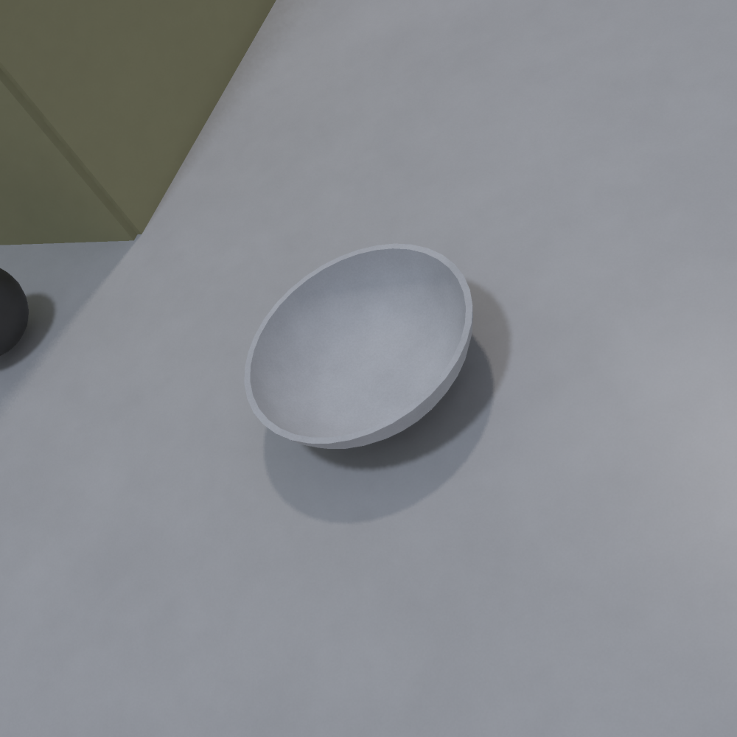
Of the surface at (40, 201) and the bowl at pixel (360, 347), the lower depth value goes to the bowl at pixel (360, 347).
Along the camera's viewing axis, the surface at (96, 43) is 0.621 meters out.
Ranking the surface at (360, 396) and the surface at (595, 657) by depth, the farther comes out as the surface at (360, 396).
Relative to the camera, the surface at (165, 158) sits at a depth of 0.673 meters.
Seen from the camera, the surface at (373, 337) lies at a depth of 0.517 meters.
